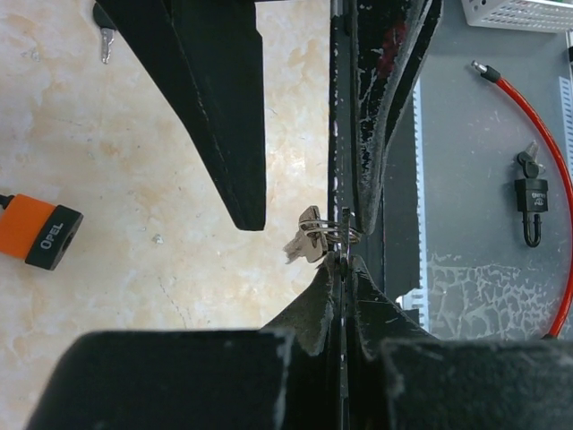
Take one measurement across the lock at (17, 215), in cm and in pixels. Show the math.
True size ≈ 4.1 cm
Opposite edges: (5, 253), (24, 195)
Size in pixels = √((24 - 5)² + (253 - 195)²) = 61 px
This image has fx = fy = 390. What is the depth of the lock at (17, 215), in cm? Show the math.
Depth = focal length · true size / size in pixels = 390 · 4.1 / 61 = 26.2 cm
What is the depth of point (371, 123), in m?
0.093
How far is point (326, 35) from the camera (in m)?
0.450
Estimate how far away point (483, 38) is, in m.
0.603
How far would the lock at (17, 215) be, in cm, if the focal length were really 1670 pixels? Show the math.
Depth = focal length · true size / size in pixels = 1670 · 4.1 / 61 = 112.2 cm
